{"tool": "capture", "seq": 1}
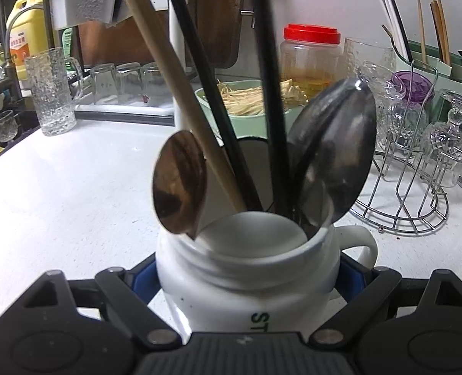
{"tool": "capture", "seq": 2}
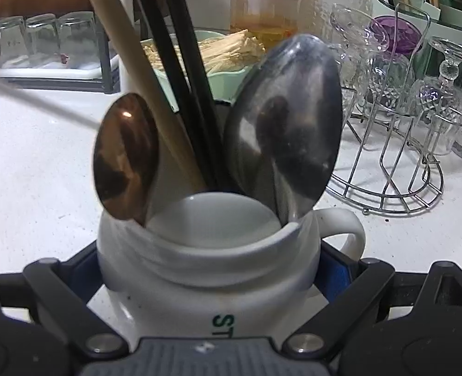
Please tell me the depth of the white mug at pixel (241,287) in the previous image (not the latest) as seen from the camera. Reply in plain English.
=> The estimated depth of the white mug at pixel (241,287) in the previous image (not the latest) from the camera is 3 inches.
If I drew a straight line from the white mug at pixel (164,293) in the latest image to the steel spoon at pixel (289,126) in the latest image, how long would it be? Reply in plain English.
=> The white mug at pixel (164,293) in the latest image and the steel spoon at pixel (289,126) in the latest image are 2 inches apart.
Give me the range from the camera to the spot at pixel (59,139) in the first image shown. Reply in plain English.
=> In camera coordinates, the spot at pixel (59,139) in the first image shown has a depth of 17 inches.
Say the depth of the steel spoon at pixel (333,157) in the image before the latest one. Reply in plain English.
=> In camera coordinates, the steel spoon at pixel (333,157) in the image before the latest one has a depth of 3 inches.
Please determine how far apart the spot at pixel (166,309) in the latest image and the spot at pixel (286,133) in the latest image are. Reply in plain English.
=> The Euclidean distance from the spot at pixel (166,309) in the latest image to the spot at pixel (286,133) in the latest image measures 2 inches.
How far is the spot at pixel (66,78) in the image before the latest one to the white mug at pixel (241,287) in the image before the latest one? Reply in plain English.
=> Going straight from the spot at pixel (66,78) in the image before the latest one to the white mug at pixel (241,287) in the image before the latest one covers 21 inches.
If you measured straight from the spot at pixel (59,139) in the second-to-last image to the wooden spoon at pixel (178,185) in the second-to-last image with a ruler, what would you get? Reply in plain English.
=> The Euclidean distance from the spot at pixel (59,139) in the second-to-last image to the wooden spoon at pixel (178,185) in the second-to-last image measures 19 inches.
